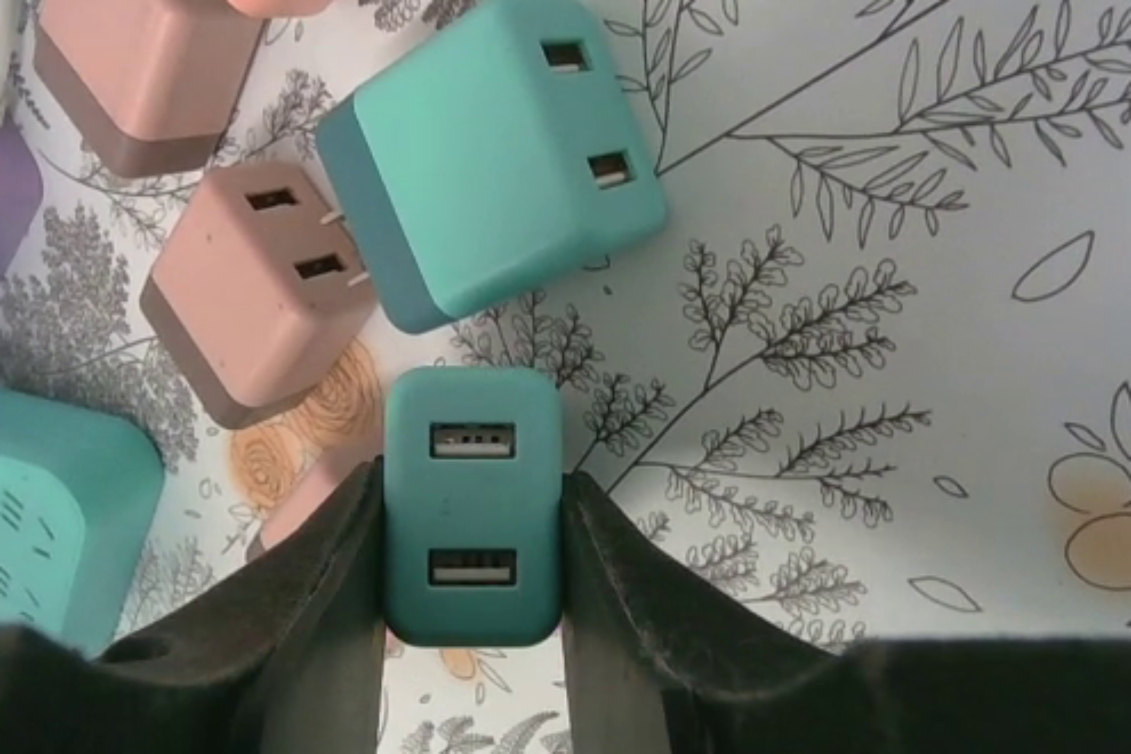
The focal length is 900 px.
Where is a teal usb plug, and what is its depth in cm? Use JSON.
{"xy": [476, 478], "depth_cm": 12.8}
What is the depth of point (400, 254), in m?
0.147
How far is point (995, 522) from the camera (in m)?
0.127
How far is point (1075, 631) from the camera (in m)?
0.125
